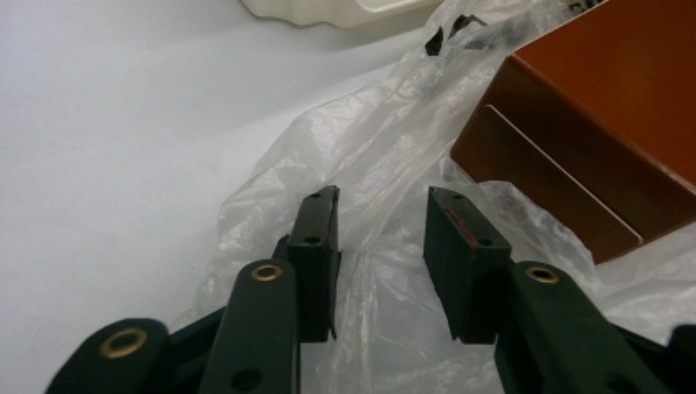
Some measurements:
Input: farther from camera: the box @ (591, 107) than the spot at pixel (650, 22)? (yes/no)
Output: no
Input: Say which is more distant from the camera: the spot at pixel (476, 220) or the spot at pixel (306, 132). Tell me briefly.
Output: The spot at pixel (306, 132) is more distant.
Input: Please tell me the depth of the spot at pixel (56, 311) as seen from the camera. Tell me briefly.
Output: The camera is 0.092 meters from the spot at pixel (56, 311).
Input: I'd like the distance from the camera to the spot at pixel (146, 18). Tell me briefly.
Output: The camera is 0.161 meters from the spot at pixel (146, 18).
